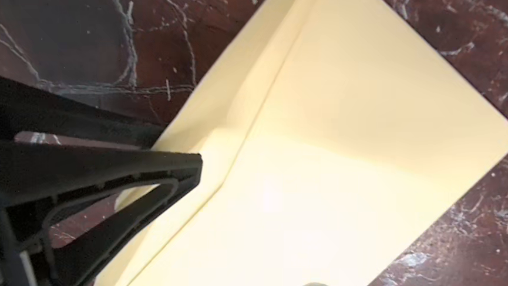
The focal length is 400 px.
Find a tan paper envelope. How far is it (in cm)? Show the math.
Location: (338, 127)
Edges: (187, 101), (372, 279)
Apparent size = √((372 − 187)² + (279 − 101)²) = 257 px
Actual size ≈ 12.6 cm
Depth = focal length × actual size ÷ apparent size = 400 × 12.6 ÷ 257 = 19.6 cm
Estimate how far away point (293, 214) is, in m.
0.21
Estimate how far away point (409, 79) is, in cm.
17.1
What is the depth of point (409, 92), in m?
0.17
